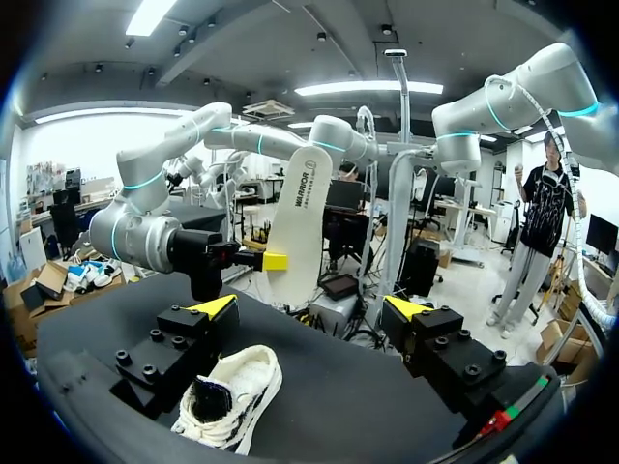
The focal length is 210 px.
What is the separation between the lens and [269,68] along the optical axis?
331.8cm

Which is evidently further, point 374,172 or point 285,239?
point 374,172

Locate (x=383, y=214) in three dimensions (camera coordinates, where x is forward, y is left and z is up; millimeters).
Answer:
(1504, -552, 97)

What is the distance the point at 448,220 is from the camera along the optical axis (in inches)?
166.09

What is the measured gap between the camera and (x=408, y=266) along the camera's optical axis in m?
1.344

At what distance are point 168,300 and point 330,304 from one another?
3.074 ft

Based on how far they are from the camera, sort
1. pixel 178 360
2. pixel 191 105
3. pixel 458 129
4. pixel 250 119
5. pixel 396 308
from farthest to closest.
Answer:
pixel 250 119, pixel 191 105, pixel 458 129, pixel 396 308, pixel 178 360

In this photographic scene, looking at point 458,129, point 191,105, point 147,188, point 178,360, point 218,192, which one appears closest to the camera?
point 178,360

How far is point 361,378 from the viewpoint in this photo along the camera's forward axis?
27.0 cm

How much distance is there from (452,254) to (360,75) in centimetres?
390.0

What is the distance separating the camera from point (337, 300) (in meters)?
1.207

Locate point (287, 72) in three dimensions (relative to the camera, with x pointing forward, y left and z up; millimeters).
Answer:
(3570, 528, 3410)

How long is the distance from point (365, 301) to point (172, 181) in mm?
1572

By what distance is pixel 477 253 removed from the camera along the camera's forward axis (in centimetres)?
266.3

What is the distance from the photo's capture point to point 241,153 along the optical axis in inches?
53.59

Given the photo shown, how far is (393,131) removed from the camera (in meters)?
4.870

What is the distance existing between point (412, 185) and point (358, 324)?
0.914m

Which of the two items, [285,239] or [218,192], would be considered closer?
[285,239]

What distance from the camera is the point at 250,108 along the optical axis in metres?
4.521

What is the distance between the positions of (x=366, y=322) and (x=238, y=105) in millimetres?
5793

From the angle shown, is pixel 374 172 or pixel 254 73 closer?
pixel 374 172

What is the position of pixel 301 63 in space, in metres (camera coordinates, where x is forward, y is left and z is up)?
(3.156, 0.208, 3.307)

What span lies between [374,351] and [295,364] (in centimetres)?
15.5
